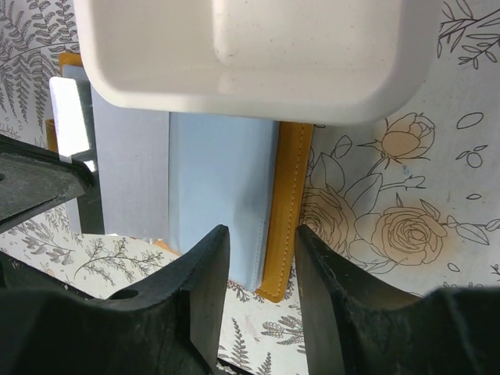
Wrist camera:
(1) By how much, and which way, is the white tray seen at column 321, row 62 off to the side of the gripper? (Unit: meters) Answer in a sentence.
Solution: Seen from the wrist camera, the white tray seen at column 321, row 62 is offset from the fingertips by 0.023 m right.
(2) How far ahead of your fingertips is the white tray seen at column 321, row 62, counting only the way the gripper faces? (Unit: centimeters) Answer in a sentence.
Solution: The forward distance from the fingertips along the gripper's axis to the white tray seen at column 321, row 62 is 3.7 cm.
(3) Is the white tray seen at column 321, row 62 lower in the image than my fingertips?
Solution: No.
